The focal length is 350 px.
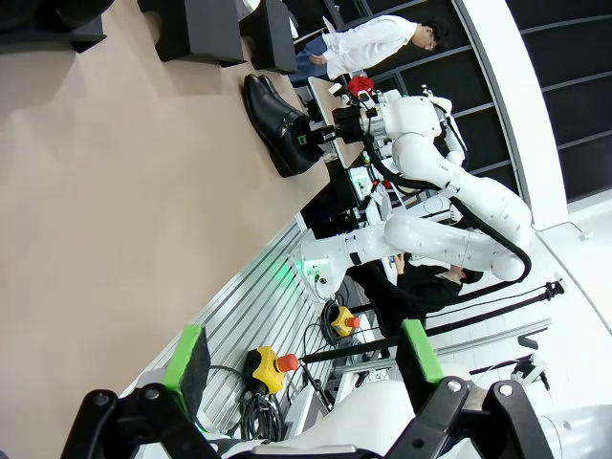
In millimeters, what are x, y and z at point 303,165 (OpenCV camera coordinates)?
(-4, -163, 812)

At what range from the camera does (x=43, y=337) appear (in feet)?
0.792

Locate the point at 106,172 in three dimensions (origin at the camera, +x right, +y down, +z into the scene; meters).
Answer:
(-0.239, -0.075, 0.366)

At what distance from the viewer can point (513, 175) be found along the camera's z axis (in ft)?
12.212

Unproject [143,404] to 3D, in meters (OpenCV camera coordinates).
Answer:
(-0.049, 0.051, 0.089)

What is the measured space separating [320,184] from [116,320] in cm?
85.3

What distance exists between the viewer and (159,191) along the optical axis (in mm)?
443

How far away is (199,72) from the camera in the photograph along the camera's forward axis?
0.616 metres

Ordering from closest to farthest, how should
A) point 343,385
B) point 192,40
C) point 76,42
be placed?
point 76,42, point 192,40, point 343,385

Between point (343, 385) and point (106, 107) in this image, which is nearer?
point (106, 107)

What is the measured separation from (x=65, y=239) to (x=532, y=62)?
445.3 centimetres

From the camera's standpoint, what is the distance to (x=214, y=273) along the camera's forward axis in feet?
1.656

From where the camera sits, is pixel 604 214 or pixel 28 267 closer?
pixel 28 267

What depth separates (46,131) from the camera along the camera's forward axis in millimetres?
291

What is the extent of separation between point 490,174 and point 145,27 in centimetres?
423.7

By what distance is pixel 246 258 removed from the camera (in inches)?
23.42

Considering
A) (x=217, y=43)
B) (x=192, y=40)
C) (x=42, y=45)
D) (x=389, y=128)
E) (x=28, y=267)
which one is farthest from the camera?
(x=389, y=128)

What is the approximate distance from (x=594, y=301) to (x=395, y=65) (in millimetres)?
3388

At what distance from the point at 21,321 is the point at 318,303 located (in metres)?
0.937

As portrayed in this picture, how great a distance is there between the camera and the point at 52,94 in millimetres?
301

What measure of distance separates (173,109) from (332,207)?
1.707m

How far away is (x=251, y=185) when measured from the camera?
2.249 ft

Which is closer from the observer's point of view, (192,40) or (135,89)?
(135,89)
